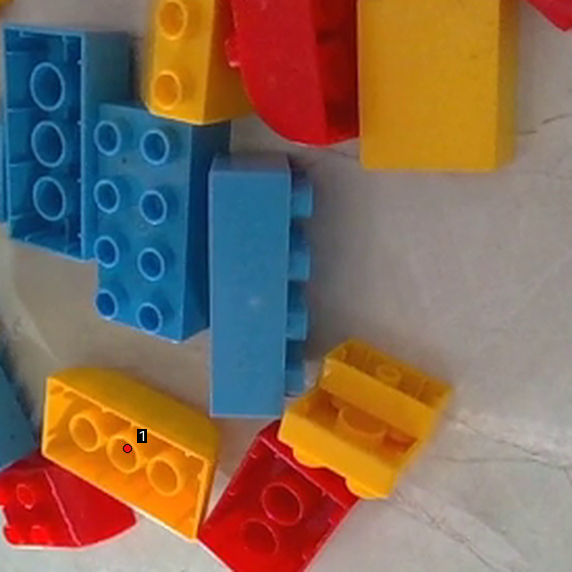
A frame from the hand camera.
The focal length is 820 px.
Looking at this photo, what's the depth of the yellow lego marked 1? 26.2 centimeters
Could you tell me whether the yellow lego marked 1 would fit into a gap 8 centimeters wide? yes
